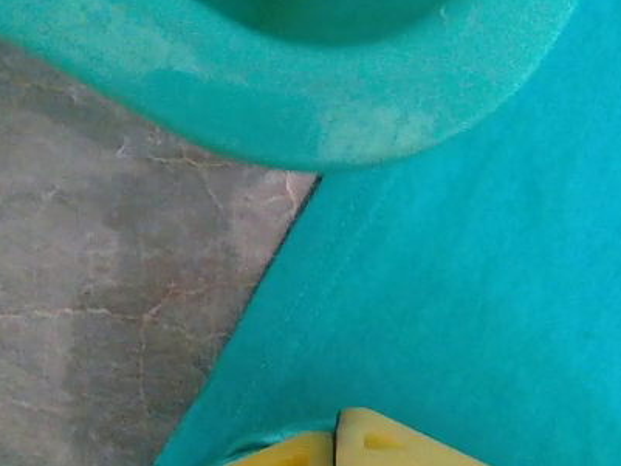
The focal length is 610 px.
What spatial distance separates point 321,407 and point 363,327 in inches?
1.01

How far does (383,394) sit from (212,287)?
0.06 meters

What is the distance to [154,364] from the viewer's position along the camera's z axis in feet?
0.54

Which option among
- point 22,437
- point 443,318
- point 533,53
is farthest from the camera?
point 443,318

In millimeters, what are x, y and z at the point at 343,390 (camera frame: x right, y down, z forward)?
(9, 45, 176)

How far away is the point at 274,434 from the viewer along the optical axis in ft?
0.56

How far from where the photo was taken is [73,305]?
161 millimetres

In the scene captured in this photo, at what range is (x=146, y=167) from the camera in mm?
163

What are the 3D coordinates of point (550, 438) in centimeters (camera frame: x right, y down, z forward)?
(7.6, 6.5, 19.1)

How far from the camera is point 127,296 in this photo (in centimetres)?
16.4

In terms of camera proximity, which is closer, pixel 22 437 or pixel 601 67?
pixel 22 437

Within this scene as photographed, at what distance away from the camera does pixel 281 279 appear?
0.560 feet

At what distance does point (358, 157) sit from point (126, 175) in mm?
112

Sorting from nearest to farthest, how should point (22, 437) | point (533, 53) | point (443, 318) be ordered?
1. point (533, 53)
2. point (22, 437)
3. point (443, 318)

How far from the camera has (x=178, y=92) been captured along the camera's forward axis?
2.42 inches

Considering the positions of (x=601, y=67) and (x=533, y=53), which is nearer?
(x=533, y=53)

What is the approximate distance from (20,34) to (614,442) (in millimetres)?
207

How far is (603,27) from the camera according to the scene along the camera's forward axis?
18.9 centimetres

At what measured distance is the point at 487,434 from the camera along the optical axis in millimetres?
186

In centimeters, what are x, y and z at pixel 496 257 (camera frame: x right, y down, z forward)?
(5.7, 0.8, 18.5)

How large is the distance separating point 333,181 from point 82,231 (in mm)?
69

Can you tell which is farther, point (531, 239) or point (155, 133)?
point (531, 239)
